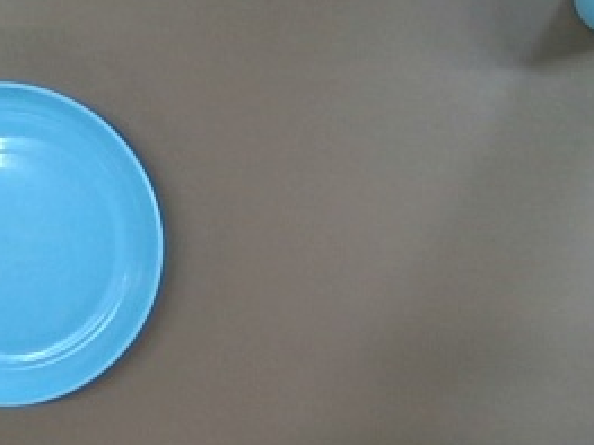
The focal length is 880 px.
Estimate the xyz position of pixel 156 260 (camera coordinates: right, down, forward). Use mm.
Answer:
(-87, 24, 535)

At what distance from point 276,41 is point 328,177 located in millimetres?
90

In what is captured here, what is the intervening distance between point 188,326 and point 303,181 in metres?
0.117

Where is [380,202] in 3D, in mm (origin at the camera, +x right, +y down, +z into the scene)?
(50, -12, 570)

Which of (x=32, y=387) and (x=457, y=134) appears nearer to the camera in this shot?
(x=32, y=387)

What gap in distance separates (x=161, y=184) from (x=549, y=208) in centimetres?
24.6

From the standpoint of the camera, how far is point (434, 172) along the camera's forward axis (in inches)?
22.61

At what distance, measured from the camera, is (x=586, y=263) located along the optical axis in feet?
1.948

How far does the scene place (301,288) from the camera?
56.6cm

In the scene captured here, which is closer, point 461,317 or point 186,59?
point 186,59

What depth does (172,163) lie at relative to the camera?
21.57 inches

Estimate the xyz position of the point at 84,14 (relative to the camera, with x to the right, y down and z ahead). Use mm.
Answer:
(-131, -129, 533)

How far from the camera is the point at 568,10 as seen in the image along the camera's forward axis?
0.580m

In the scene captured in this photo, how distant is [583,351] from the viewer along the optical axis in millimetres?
598

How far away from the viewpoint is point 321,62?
558 millimetres

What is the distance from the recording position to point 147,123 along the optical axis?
54.4cm

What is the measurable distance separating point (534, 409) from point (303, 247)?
185mm

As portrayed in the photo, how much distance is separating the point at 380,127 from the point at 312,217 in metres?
0.070

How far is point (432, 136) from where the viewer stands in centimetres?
57.2

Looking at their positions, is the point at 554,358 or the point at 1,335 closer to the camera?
the point at 1,335

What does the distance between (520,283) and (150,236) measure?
238 millimetres
